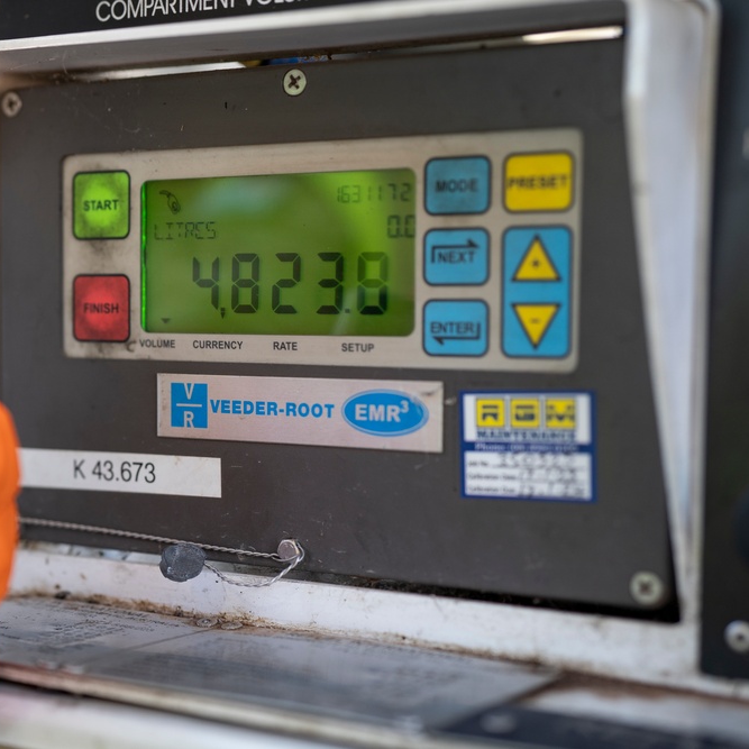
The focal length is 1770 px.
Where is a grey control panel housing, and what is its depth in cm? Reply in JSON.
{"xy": [352, 483], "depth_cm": 64.7}
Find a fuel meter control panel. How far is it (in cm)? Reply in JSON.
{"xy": [340, 319], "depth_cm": 64.8}
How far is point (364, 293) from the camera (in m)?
0.644
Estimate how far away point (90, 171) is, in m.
0.697
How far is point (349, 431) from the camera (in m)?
0.646
